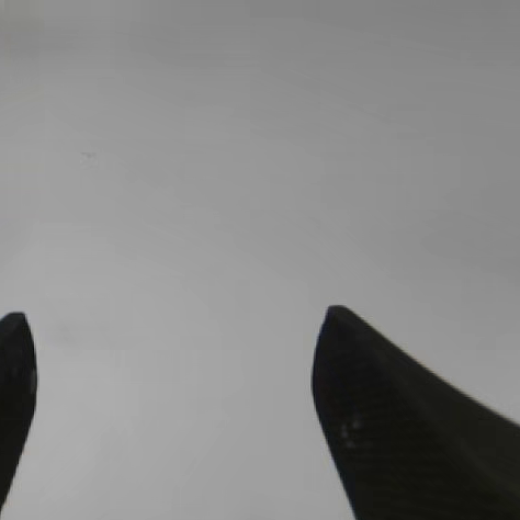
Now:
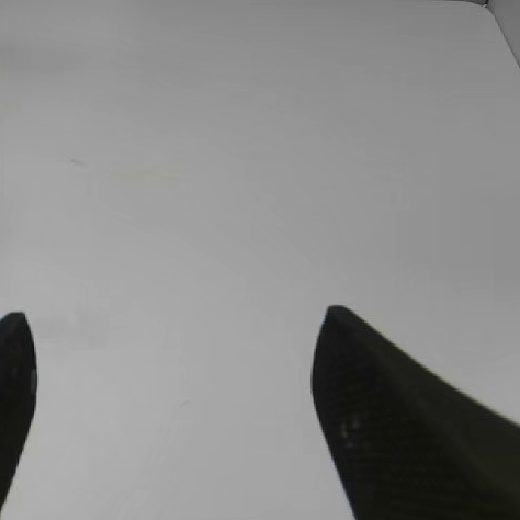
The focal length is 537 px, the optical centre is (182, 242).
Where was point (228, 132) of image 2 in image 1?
[243, 117]
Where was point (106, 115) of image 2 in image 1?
[115, 100]
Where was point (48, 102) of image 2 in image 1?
[55, 87]
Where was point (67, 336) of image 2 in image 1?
[79, 338]
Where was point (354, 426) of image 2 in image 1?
on the gripper
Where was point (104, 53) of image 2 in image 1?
[112, 31]
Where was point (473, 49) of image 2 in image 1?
[503, 22]
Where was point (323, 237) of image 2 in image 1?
[342, 231]
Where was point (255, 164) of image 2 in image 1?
[270, 151]
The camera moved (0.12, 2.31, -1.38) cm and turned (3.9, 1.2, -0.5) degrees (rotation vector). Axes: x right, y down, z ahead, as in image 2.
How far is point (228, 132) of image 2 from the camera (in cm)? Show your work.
In image 1: (243, 117)
Lens distortion: small
Without the rotation = (243, 117) rotated by (-3.9, -1.2, 0.5) degrees = (232, 156)
Disparity in y = 156 - 132 = 24 px
Pixels from centre = 156 - 242 = -86 px
Depth = (focal length · move down - pixels from centre · move ahead) / disparity = (537 · 2.31 - (-86) · (-1.38)) / 24 = (1240.47 - 118.68) / 24 = 1121.79 / 24 = 46.7 cm
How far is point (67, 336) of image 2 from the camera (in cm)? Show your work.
In image 1: (79, 338)
Lens distortion: small
Without the rotation = (79, 338) rotated by (-3.9, -1.2, 0.5) degrees = (65, 376)
Disparity in y = 376 - 336 = 40 px
Pixels from centre = 376 - 242 = 134 px
Depth = (focal length · move down - pixels from centre · move ahead) / disparity = (537 · 2.31 - 134 · (-1.38)) / 40 = (1240.47 - (-184.92)) / 40 = 1425.39 / 40 = 35.6 cm
